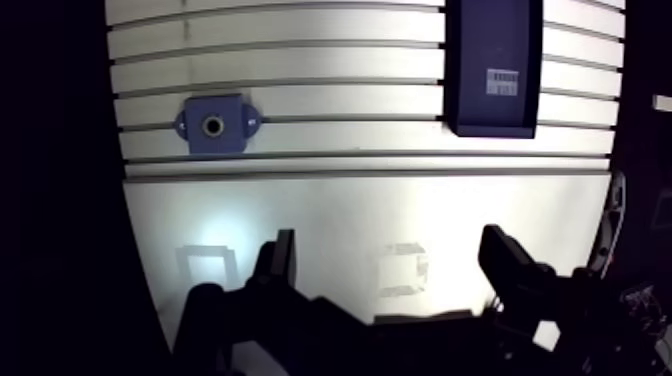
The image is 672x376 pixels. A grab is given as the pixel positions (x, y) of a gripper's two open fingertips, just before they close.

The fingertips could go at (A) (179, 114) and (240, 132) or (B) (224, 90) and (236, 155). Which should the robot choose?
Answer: B

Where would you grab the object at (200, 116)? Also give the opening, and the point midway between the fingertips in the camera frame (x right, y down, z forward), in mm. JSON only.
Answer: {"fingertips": [[219, 155], [227, 90]], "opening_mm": 90, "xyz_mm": [-130, -91, 494]}

